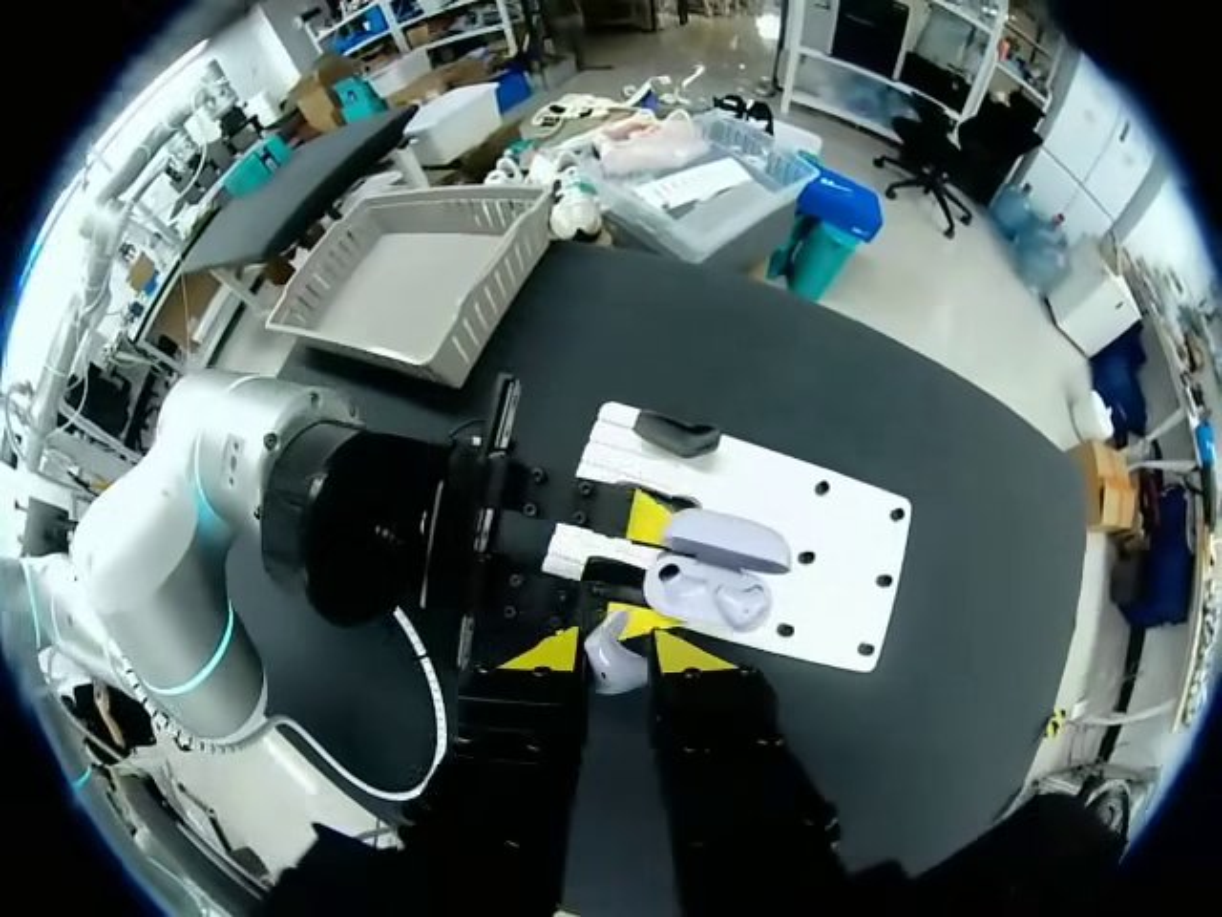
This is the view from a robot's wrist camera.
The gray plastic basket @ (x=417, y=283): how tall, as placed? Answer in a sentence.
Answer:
As it sits, the gray plastic basket @ (x=417, y=283) is 80 mm tall.
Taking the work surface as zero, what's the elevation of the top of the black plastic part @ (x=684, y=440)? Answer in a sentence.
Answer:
Measured up from the work surface, the highest point of the black plastic part @ (x=684, y=440) is at 42 mm.
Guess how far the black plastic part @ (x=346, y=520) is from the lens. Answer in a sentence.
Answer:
The black plastic part @ (x=346, y=520) appears at a camera distance of 100 mm.
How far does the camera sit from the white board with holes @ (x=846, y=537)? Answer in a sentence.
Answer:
Measured from the camera, the white board with holes @ (x=846, y=537) is 297 mm away.
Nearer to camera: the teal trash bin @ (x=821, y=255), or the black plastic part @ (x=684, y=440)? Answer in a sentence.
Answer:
Depth-wise, of the teal trash bin @ (x=821, y=255) and the black plastic part @ (x=684, y=440), the nearer is the black plastic part.
